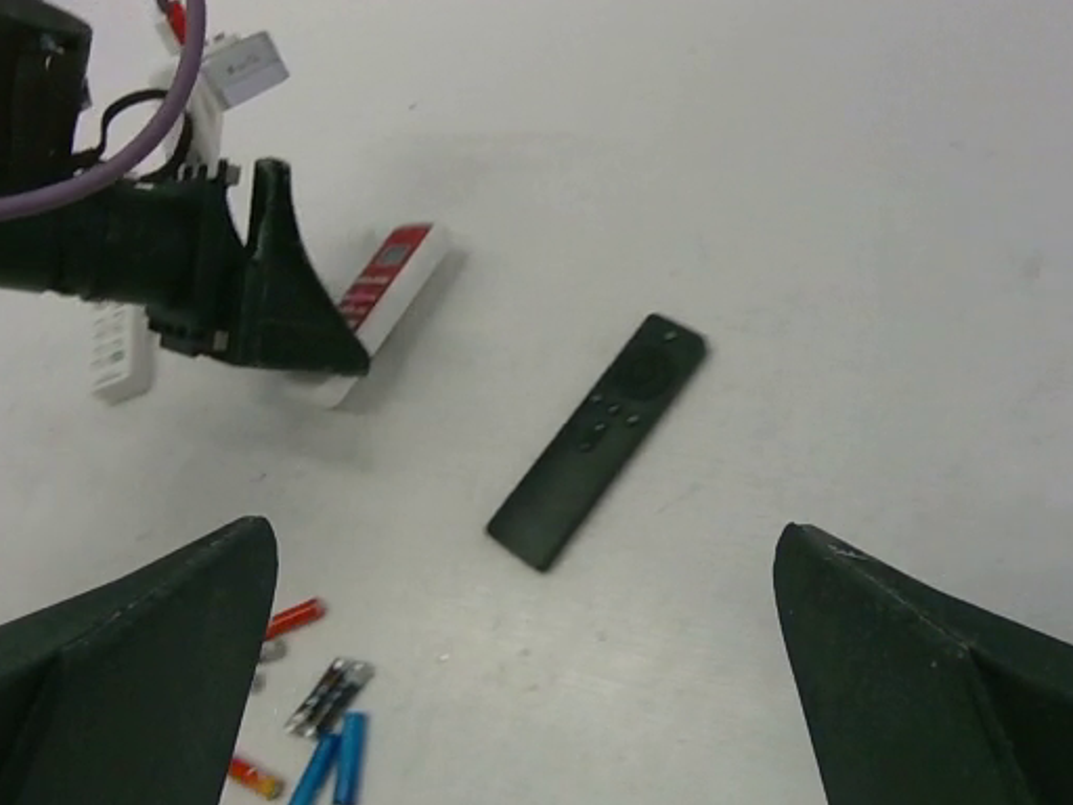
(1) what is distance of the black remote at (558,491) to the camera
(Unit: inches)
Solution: Around 16.1 inches
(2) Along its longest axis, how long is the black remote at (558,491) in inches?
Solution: Around 5.6 inches
